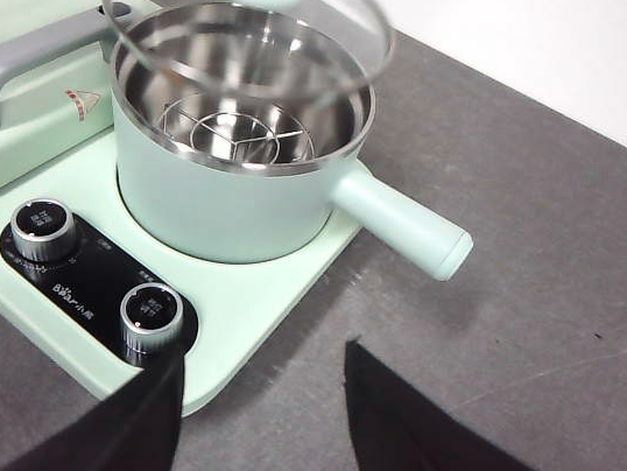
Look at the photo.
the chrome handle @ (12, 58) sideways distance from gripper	Left: 15 cm
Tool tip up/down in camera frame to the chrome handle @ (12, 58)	Up
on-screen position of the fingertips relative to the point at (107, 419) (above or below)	Above
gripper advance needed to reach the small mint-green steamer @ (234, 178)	16 cm
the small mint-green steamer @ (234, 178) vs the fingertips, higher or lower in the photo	Higher
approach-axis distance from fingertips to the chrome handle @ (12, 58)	22 cm
